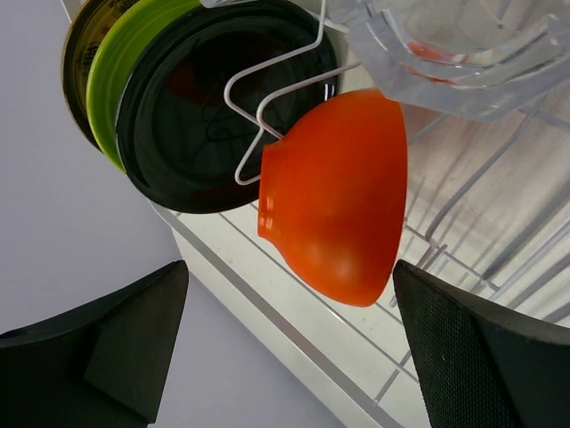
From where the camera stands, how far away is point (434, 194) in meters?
0.240

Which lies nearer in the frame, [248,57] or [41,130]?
[248,57]

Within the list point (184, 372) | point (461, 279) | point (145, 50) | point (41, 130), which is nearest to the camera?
point (145, 50)

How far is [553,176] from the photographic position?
0.587ft

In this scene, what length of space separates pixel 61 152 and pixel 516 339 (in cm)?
68.8

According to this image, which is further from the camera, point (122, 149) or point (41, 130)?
point (41, 130)

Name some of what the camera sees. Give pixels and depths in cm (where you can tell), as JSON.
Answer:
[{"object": "black plate", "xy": [191, 116], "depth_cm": 20.8}, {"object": "lime green plate", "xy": [120, 80]}, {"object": "white wire divider", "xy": [267, 98]}, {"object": "yellow-brown plate", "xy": [78, 62], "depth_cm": 20.7}]

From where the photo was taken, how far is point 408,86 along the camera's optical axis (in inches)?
3.33

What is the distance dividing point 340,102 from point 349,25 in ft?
0.209

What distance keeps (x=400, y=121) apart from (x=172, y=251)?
0.917 meters

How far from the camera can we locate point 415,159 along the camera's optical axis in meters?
0.234

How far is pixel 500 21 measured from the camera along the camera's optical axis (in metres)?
0.157

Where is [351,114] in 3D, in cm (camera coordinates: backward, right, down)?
(-14.5, 2.4, -4.3)

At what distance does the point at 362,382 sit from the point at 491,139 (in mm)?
456

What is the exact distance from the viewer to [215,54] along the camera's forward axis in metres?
0.188

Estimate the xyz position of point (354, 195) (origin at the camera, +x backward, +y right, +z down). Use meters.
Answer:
(-0.138, 0.024, -0.009)

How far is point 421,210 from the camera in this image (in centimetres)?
25.6

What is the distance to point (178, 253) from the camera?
0.992m
